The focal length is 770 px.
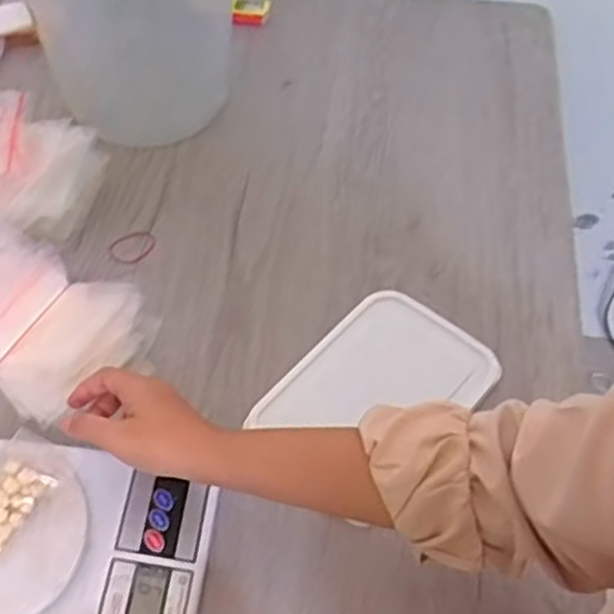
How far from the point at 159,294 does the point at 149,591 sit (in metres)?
0.25

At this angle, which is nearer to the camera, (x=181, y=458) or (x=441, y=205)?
(x=181, y=458)

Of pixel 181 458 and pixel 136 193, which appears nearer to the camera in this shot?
pixel 181 458

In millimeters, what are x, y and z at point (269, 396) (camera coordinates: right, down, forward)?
(-29, 71, 587)

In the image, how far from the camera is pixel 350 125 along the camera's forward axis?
2.536ft

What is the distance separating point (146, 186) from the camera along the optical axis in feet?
2.39

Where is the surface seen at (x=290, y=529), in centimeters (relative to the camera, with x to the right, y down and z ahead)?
(-1.2, 15.7, 52.6)

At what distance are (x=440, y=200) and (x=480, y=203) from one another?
3.8 cm

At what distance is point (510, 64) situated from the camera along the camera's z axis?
85.5 cm

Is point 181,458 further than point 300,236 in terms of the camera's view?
No

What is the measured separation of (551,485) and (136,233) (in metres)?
0.46

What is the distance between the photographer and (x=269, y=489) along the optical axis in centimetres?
45.8

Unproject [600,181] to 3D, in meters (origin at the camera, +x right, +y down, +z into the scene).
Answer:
(0.434, -0.180, 1.186)

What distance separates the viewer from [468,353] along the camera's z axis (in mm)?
621

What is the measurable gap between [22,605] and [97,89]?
0.50 m

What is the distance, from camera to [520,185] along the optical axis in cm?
73.8

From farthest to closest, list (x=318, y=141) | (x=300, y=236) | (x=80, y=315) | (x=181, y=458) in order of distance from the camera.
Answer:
(x=318, y=141) > (x=300, y=236) > (x=80, y=315) > (x=181, y=458)

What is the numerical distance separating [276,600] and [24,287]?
12.67 inches

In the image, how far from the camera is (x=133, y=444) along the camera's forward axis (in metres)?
0.46

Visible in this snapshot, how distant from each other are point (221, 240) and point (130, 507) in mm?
263

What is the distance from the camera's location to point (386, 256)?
27.16 inches

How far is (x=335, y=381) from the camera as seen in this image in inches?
23.58

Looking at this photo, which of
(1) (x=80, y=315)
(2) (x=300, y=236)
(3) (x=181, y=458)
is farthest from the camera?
(2) (x=300, y=236)
